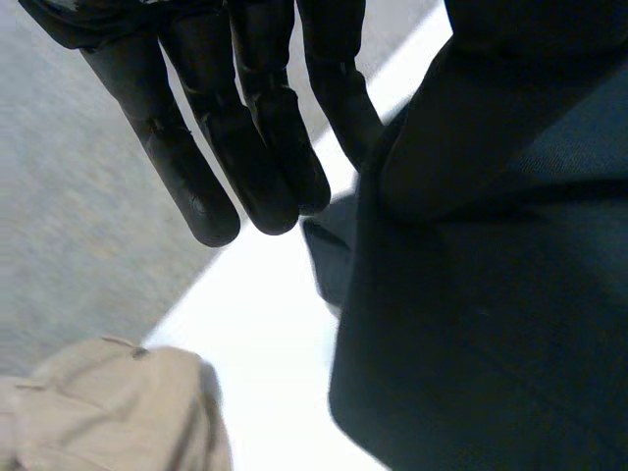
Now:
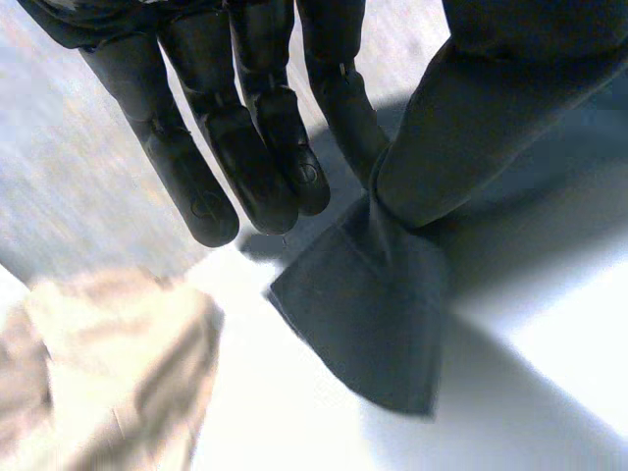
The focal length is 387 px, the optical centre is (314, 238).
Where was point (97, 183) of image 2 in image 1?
[38, 253]
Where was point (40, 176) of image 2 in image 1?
out of view
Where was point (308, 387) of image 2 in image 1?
[337, 456]
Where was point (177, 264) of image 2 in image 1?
[144, 321]
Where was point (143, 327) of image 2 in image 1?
[132, 413]
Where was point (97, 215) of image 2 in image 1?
[45, 287]
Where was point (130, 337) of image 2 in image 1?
[120, 427]
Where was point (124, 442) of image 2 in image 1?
out of view
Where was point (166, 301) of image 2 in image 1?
[151, 378]
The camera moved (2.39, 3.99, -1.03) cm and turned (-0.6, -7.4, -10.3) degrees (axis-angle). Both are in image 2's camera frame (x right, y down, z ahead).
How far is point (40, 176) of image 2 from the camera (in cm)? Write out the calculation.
In image 1: out of view, so can't triangulate
Estimated depth ≈ 60.5 cm
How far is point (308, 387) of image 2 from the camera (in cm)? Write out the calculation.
In image 1: (337, 456)
Lens distortion: small
Without the rotation = (337, 456) rotated by (0.6, 7.4, 10.3) degrees = (348, 458)
Shift in y = 458 - 387 = 71 px
Pixels from centre = 458 - 238 = 220 px
Depth = (focal length * move down - pixels from centre * move ahead) / shift = (387 * 3.99 - 220 * (-1.03)) / 71 = (1544.13 - (-226.6)) / 71 = 1770.73 / 71 = 24.9 cm
